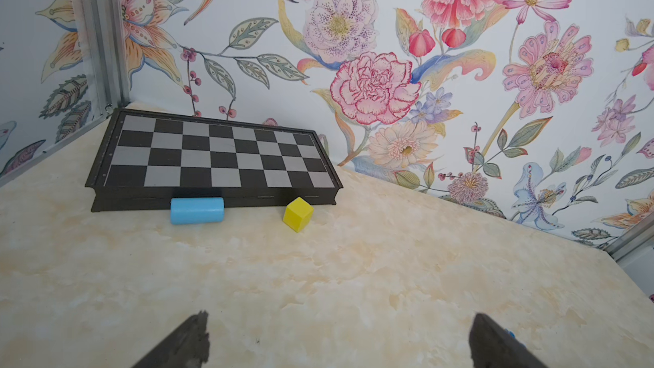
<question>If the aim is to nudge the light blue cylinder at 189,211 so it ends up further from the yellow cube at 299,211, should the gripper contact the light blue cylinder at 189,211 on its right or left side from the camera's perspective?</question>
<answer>right</answer>
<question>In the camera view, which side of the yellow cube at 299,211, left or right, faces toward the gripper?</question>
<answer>right</answer>
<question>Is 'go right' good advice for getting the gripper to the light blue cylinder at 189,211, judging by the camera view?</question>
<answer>no</answer>
